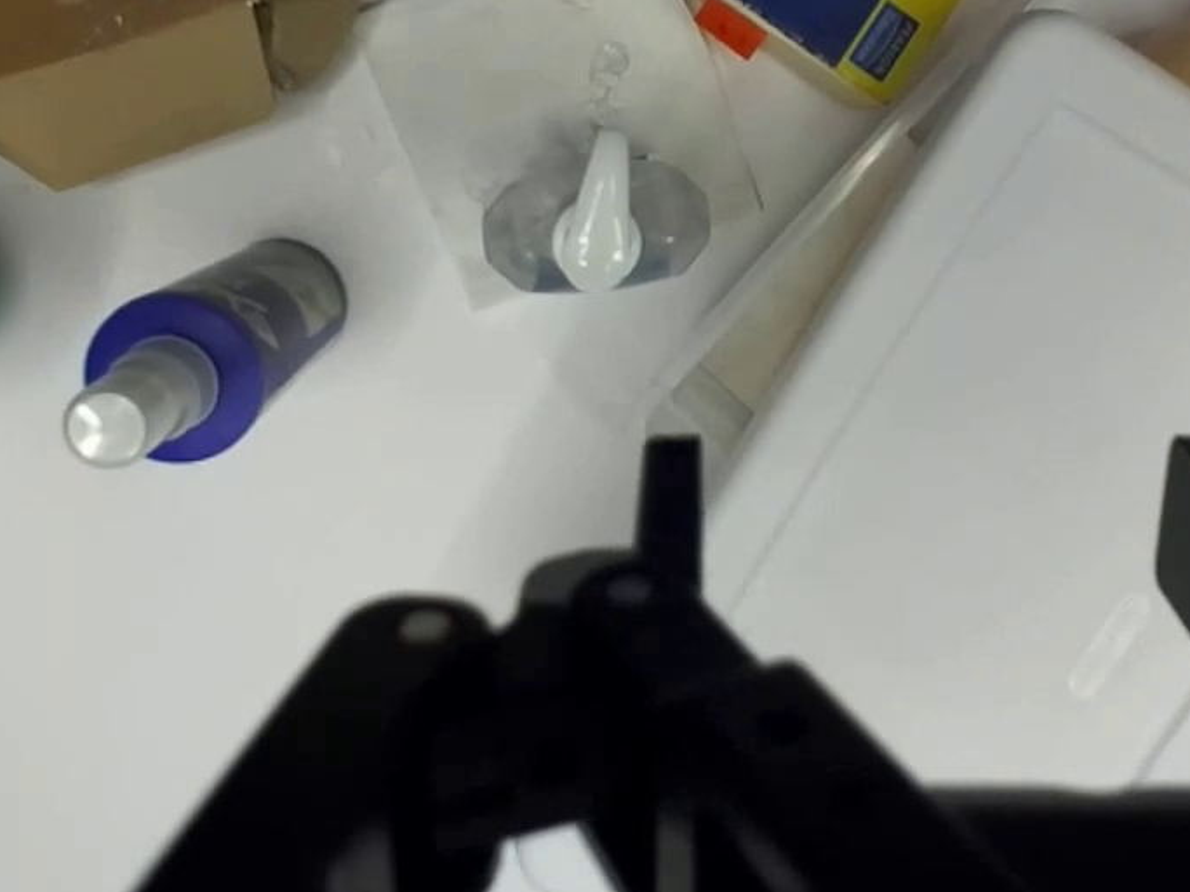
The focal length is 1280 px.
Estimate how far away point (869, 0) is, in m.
0.47
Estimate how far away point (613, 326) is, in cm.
52.4
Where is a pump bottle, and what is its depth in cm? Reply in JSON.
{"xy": [601, 232], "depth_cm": 34.4}
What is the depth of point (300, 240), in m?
0.51
